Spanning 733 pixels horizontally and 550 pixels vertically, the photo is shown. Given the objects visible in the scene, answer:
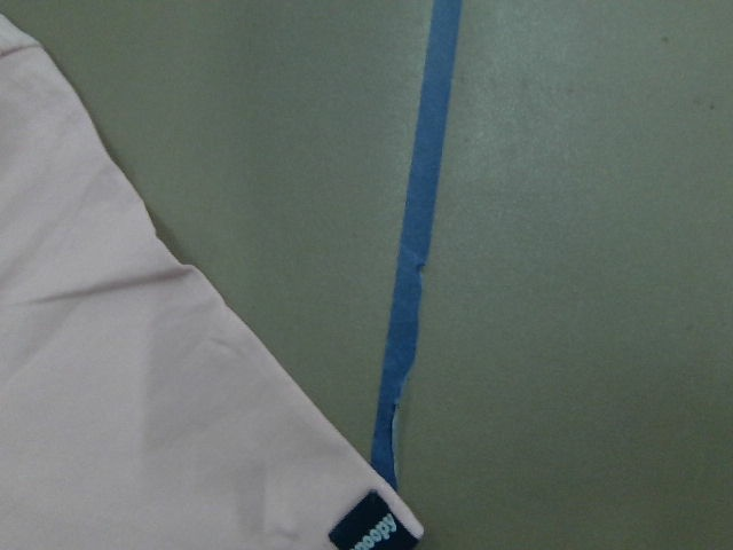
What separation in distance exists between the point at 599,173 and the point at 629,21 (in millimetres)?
58

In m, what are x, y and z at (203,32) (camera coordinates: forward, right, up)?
(0.196, -0.061, 0.089)

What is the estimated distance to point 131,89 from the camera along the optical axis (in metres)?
0.19

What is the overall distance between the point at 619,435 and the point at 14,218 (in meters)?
0.22

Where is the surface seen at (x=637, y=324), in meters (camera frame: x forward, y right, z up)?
(0.171, 0.087, -0.017)

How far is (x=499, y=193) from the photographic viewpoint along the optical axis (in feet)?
0.59

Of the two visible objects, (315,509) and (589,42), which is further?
(589,42)

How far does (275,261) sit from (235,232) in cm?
1.8

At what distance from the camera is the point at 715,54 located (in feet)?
0.60

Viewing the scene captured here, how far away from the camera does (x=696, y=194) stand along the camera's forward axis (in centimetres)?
17.6

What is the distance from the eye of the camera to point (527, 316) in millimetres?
173

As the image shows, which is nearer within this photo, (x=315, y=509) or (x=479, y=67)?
(x=315, y=509)

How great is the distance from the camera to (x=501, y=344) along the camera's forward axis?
0.17 m

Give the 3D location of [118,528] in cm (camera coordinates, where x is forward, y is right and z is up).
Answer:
(16.9, -8.0, -8.2)

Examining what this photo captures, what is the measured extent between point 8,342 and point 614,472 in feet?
0.67

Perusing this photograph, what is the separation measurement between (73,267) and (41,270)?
0.038 ft

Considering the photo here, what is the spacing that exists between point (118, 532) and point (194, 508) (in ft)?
0.08

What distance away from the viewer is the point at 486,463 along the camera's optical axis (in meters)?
0.17

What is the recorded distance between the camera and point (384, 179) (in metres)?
0.18

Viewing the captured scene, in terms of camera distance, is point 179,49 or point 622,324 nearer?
point 622,324

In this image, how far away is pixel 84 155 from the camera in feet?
0.62
